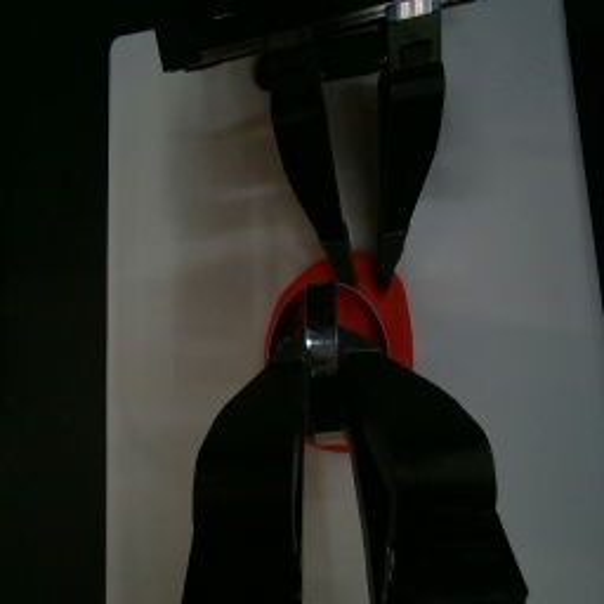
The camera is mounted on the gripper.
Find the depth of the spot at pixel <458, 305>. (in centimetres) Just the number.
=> 17.8
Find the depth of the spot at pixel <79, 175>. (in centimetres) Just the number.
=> 21.5
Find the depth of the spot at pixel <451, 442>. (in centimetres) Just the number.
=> 7.2
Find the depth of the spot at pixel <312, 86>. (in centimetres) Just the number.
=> 13.9
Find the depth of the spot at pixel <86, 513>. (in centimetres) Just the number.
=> 19.6
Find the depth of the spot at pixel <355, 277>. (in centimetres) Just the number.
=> 17.8
